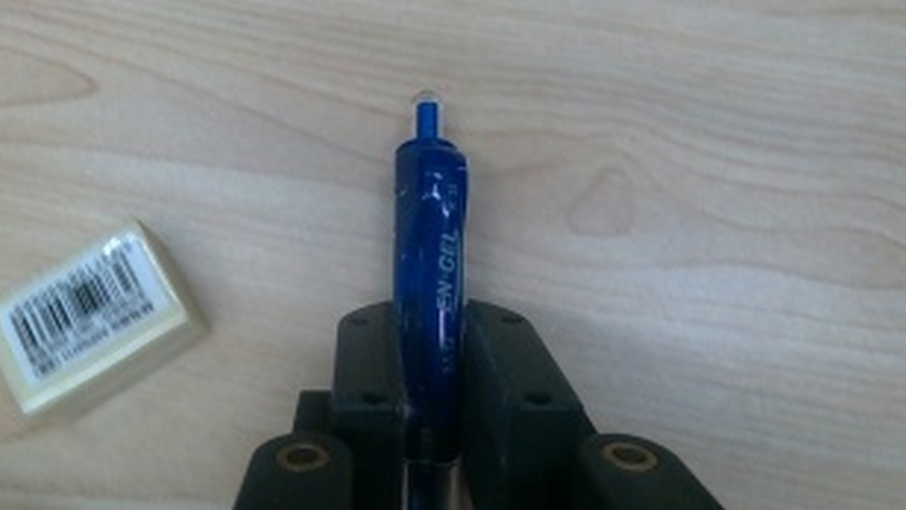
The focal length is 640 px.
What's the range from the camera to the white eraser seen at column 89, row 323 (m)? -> 0.107 m
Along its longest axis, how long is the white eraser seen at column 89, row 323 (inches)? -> 1.3 in
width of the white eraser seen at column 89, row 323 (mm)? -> 23 mm
